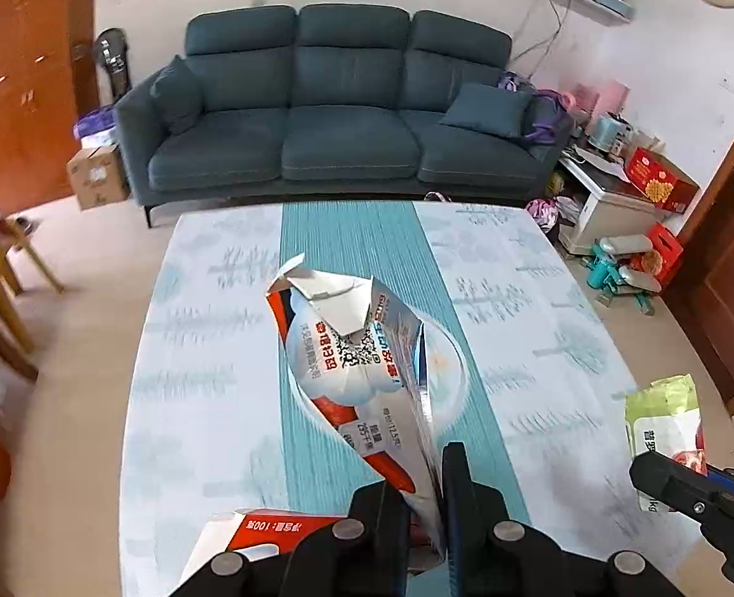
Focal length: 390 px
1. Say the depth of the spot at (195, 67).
159.0 centimeters
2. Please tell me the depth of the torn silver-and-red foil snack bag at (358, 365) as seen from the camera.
8.8 centimeters
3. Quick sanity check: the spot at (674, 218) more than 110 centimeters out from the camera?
yes
